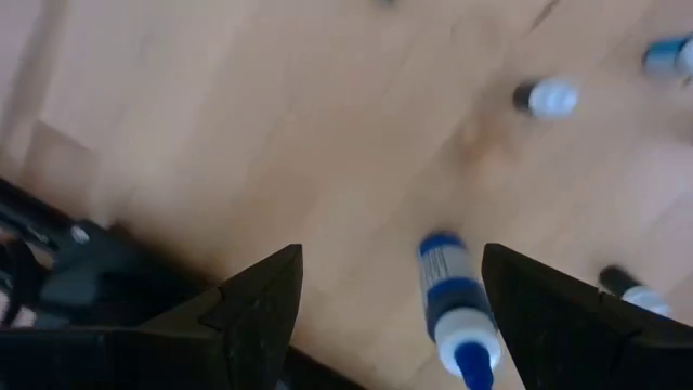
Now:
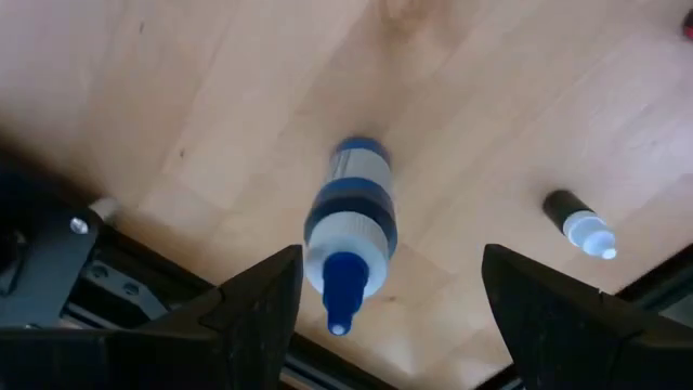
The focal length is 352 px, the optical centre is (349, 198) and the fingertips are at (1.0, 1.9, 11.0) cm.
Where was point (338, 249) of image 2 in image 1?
[460, 341]
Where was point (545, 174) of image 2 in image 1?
[598, 253]
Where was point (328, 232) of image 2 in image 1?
[447, 328]
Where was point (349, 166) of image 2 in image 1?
[447, 265]
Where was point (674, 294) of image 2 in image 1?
out of view
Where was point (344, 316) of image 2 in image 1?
[484, 389]
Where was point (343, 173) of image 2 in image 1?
[446, 273]
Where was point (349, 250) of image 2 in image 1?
[467, 340]
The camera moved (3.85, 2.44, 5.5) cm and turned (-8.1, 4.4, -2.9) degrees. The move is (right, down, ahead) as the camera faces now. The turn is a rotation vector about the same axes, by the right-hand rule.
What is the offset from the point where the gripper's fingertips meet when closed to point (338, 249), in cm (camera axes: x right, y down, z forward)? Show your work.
Match in image 1: (460, 341)
Lens distortion: small
With the camera's turn undone = (460, 341) rotated by (8.1, -4.4, 2.9) degrees = (421, 288)
Parallax in x = 421 - 338 = 83 px
Pixels from centre = 421 - 349 = 72 px
Depth = (focal length * move right - pixels from centre * move ahead) / parallax = (352 * 3.85 - 72 * 5.5) / 83 = (1355.2 - 396) / 83 = 959.2 / 83 = 11.6 cm
Right of the camera = (x - centre x) * depth / focal length = (338 - 349) * 11.6 / 352 = -0.4 cm
Down from the camera = (y - centre y) * depth / focal length = (249 - 198) * 11.6 / 352 = 1.7 cm
From the fingertips = (right, down, depth) - fingertips = (-0.4, 1.7, 11.6) - (1.0, 1.9, 11.0) = (-1.4, -0.2, 0.6) cm
Would the fingertips close on that exact spot? maybe
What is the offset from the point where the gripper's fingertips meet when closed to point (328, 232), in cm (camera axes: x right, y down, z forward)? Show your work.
Match in image 1: (447, 328)
Lens distortion: small
With the camera's turn undone = (447, 328) rotated by (8.1, -4.4, 2.9) degrees = (410, 276)
Parallax in x = 410 - 328 = 82 px
Pixels from centre = 410 - 349 = 61 px
Depth = (focal length * move right - pixels from centre * move ahead) / parallax = (352 * 3.85 - 61 * 5.5) / 82 = (1355.2 - 335.5) / 82 = 1019.7 / 82 = 12.4 cm
Right of the camera = (x - centre x) * depth / focal length = (328 - 349) * 12.4 / 352 = -0.7 cm
Down from the camera = (y - centre y) * depth / focal length = (232 - 198) * 12.4 / 352 = 1.2 cm
From the fingertips = (right, down, depth) - fingertips = (-0.7, 1.2, 12.4) - (1.0, 1.9, 11.0) = (-1.7, -0.7, 1.4) cm
Would the fingertips close on that exact spot? no
